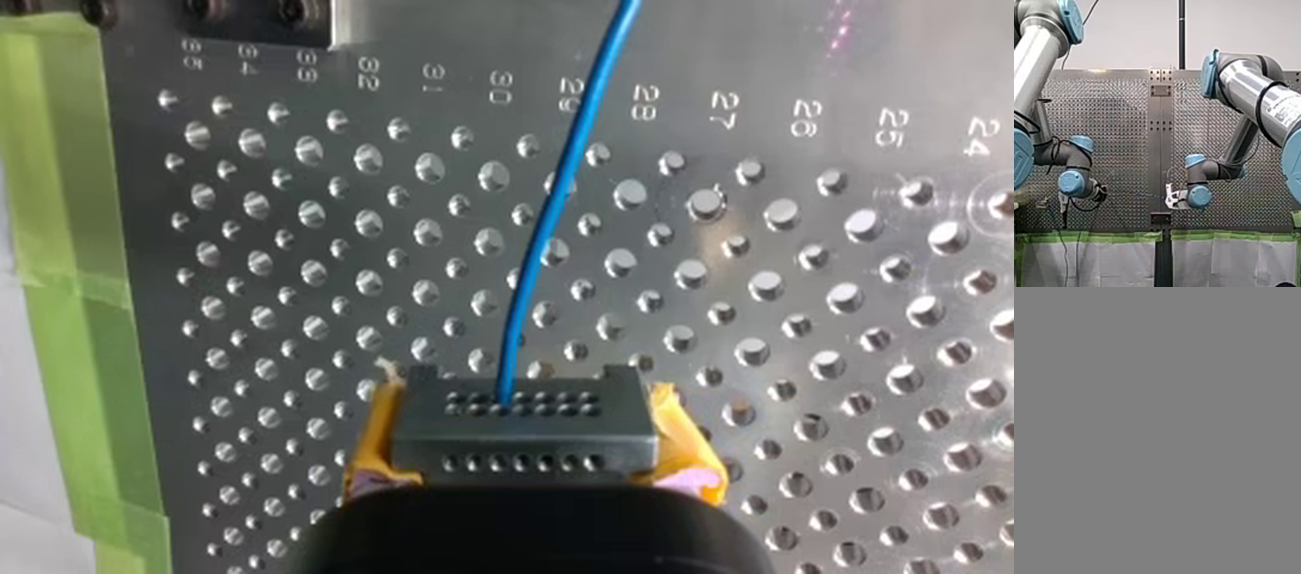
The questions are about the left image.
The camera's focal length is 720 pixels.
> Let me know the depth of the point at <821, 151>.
~7.2 inches
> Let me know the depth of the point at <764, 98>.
~7.2 inches
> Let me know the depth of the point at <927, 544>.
~8.3 inches
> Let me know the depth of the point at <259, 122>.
~8.8 inches
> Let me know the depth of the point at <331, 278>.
~9.3 inches
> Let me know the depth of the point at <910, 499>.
~8.2 inches
